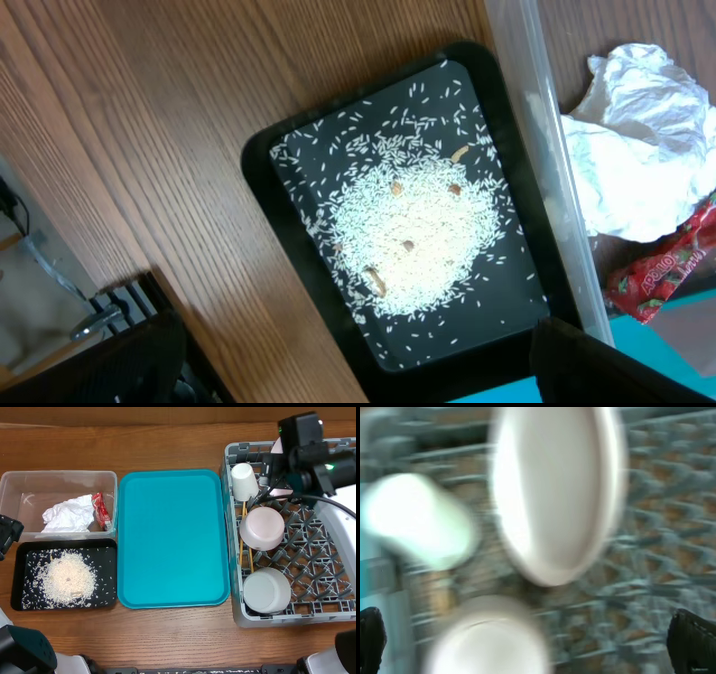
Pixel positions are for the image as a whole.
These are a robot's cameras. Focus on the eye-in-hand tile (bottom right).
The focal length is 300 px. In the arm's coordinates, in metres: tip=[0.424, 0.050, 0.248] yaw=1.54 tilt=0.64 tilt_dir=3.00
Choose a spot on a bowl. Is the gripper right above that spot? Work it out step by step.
Bowl: at (486, 645)
Spot straight below the gripper: (508, 591)
Error right in the picture: about -0.018 m
Error up in the picture: about -0.039 m
Picture right, in the arm's axes = (cos(yaw), sin(yaw)) = (cos(1.54), sin(1.54)) = (0.031, 1.000)
Picture up, in the arm's axes = (-sin(yaw), cos(yaw)) = (-1.000, 0.031)
Move = error right * picture right + error up * picture up = -0.018 * (0.031, 1.000) + (-0.039) * (-1.000, 0.031) = (0.038, -0.019) m
Target = tip + move = (0.424, 0.050) + (0.038, -0.019) = (0.462, 0.031) m
Distance to move = sqrt(0.038^2 + (-0.019)^2) = 0.042 m
Lined up (within 0.02 m)? 0.042 >= 0.02, so no
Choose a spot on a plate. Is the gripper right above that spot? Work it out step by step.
Plate: at (554, 471)
Spot straight below the gripper: (508, 591)
Error right in the picture: about 0.033 m
Error up in the picture: about 0.098 m
Picture right, in the arm's axes = (cos(yaw), sin(yaw)) = (cos(1.54), sin(1.54)) = (0.031, 1.000)
Picture up, in the arm's axes = (-sin(yaw), cos(yaw)) = (-1.000, 0.031)
Move = error right * picture right + error up * picture up = 0.033 * (0.031, 1.000) + 0.098 * (-1.000, 0.031) = (-0.097, 0.036) m
Target = tip + move = (0.424, 0.050) + (-0.097, 0.036) = (0.327, 0.086) m
Distance to move = sqrt((-0.097)^2 + 0.036^2) = 0.103 m
Lined up (within 0.02 m)? 0.103 >= 0.02, so no
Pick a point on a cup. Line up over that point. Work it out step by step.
Cup: at (418, 521)
Spot straight below the gripper: (508, 591)
Error right in the picture: about -0.075 m
Error up in the picture: about 0.059 m
Picture right, in the arm's axes = (cos(yaw), sin(yaw)) = (cos(1.54), sin(1.54)) = (0.031, 1.000)
Picture up, in the arm's axes = (-sin(yaw), cos(yaw)) = (-1.000, 0.031)
Move = error right * picture right + error up * picture up = -0.075 * (0.031, 1.000) + 0.059 * (-1.000, 0.031) = (-0.061, -0.073) m
Target = tip + move = (0.424, 0.050) + (-0.061, -0.073) = (0.363, -0.023) m
Distance to move = sqrt((-0.061)^2 + (-0.073)^2) = 0.095 m
Lined up before moving (within 0.02 m)? 0.095 >= 0.02, so no
